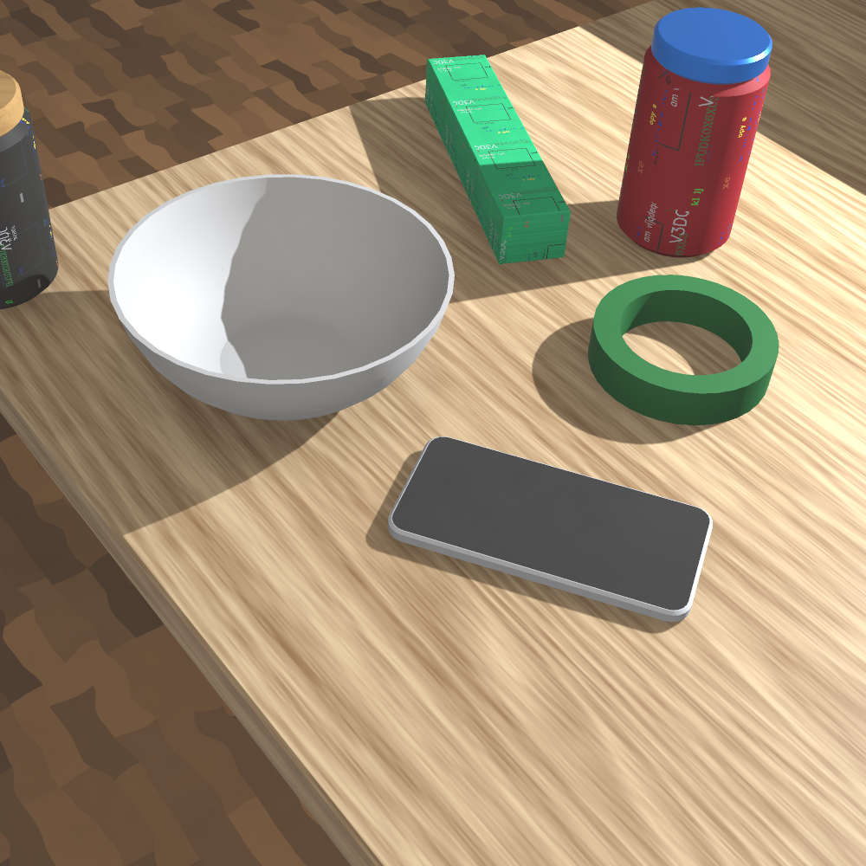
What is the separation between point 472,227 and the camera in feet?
2.780

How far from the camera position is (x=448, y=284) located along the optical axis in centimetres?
69.3

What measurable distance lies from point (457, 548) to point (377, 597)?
0.154 ft

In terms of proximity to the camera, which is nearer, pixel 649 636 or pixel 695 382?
pixel 649 636

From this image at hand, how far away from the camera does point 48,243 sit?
2.499ft

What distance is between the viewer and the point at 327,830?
1.841 ft

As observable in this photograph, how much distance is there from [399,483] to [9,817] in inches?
31.17

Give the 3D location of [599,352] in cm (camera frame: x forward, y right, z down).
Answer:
(73.3, 9.4, -4.5)

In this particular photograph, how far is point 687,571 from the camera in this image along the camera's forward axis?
0.634 m

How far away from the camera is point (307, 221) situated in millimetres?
770

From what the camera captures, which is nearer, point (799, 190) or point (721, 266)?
point (721, 266)

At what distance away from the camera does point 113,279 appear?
0.682m

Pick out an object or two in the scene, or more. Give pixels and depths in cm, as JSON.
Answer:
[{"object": "jar", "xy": [693, 130], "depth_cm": 76.4}, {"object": "bowl", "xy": [281, 293], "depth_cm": 77.3}]

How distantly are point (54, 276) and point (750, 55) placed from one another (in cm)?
42.7

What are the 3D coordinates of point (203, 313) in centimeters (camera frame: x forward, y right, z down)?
(75.1, -13.2, -6.9)

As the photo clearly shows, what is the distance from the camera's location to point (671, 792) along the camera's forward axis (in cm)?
55.6

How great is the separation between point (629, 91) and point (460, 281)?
0.277 metres

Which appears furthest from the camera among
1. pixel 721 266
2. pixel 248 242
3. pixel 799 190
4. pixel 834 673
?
pixel 799 190
